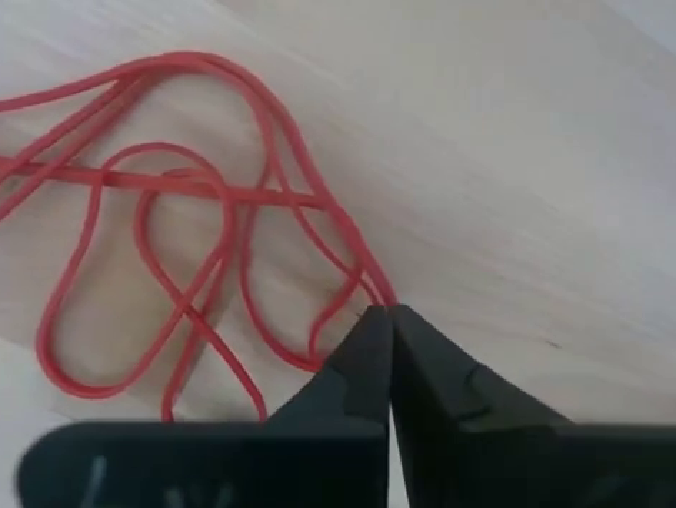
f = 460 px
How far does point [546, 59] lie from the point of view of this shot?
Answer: 11.2 centimeters.
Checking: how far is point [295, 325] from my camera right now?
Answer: 11.9 centimeters.
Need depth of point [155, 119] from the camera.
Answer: 10.6 centimeters.
